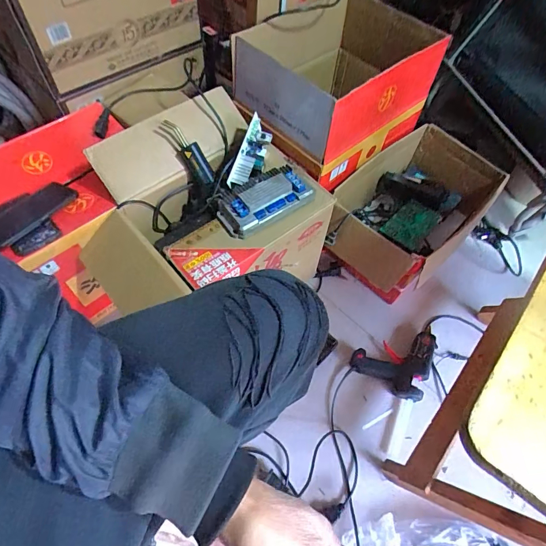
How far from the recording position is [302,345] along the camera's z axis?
0.363 m

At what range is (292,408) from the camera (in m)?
0.794

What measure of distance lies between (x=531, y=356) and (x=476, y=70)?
3.498 feet

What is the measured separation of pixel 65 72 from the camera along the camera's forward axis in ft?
2.459

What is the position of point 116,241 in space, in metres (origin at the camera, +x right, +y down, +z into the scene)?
(-0.273, -0.055, 0.677)

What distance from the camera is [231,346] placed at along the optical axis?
351 millimetres

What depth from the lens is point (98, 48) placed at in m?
0.759

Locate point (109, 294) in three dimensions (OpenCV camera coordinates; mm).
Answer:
(-297, 39, 702)

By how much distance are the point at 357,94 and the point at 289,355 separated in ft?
1.781

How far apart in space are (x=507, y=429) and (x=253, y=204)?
1.642 feet

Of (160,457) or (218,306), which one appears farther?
(218,306)

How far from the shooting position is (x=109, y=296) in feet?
2.304

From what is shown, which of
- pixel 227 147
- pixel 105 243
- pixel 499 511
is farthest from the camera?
pixel 227 147

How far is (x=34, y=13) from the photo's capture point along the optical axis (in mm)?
653

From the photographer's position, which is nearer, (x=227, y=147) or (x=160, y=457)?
(x=160, y=457)

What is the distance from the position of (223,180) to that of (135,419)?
20.95 inches

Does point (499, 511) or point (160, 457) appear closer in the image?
point (160, 457)

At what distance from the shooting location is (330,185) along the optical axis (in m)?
0.864

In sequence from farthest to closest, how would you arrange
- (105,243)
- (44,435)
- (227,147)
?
(227,147)
(105,243)
(44,435)

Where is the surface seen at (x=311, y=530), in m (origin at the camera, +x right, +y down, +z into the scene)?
(0.027, 0.181, 0.272)

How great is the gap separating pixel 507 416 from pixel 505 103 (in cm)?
114.0

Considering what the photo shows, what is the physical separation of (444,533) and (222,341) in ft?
1.895

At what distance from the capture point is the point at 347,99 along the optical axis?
0.697 m
